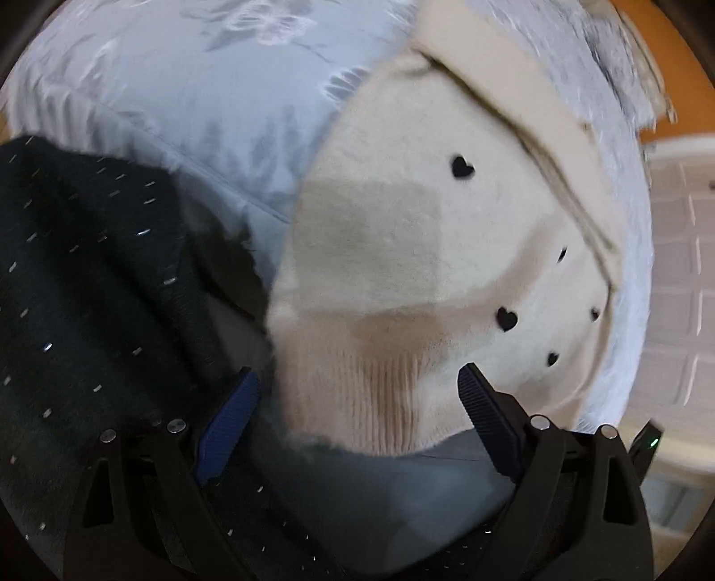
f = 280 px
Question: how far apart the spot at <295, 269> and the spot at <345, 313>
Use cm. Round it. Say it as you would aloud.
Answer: four centimetres

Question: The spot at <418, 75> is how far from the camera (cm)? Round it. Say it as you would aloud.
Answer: seventeen centimetres

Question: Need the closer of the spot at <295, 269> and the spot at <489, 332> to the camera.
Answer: the spot at <295, 269>

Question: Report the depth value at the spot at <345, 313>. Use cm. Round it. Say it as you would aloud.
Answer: eighteen centimetres

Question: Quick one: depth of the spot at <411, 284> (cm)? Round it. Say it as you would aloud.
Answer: nineteen centimetres

